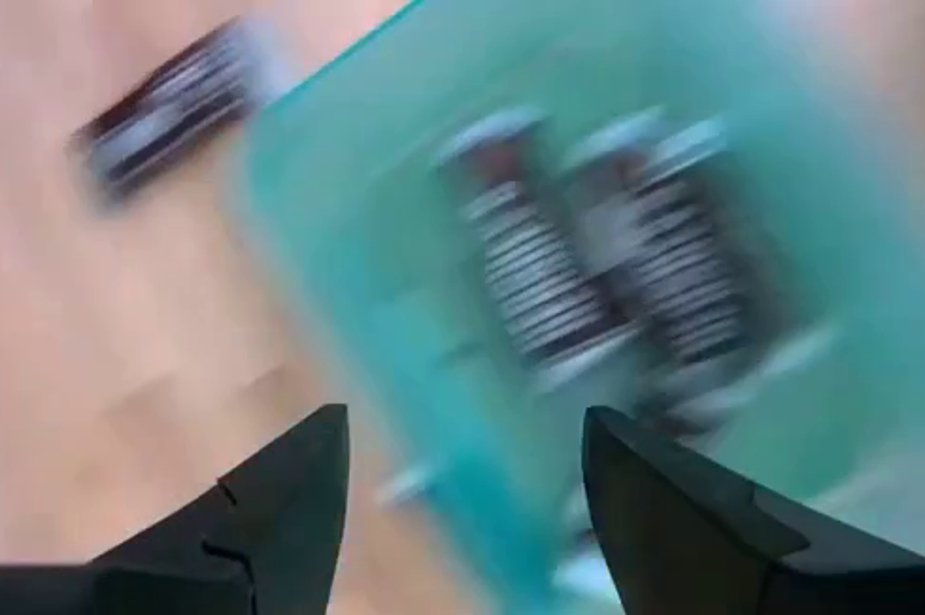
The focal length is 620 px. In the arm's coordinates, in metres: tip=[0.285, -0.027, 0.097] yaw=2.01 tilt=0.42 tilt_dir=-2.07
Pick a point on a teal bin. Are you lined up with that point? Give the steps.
Teal bin: at (874, 431)
Going straight down, the gripper lands at: (529, 384)
Error right in the image ≈ 0.105 m
Error up in the image ≈ -0.012 m
Image right, in the arm's axes = (cos(yaw), sin(yaw)) = (cos(2.01), sin(2.01)) = (-0.425, 0.905)
Image up, in the arm's axes = (-sin(yaw), cos(yaw)) = (-0.905, -0.425)
Move = error right × image right + error up × image up = 0.105 × (-0.425, 0.905) + (-0.012) × (-0.905, -0.425) = (-0.034, 0.100) m
Target = tip + move = (0.285, -0.027) + (-0.034, 0.100) = (0.251, 0.073) m
Length of the move = √((-0.034)² + 0.100²) = 0.106 m
Lined up (within 0.02 m)? 0.106 ≥ 0.02, so no
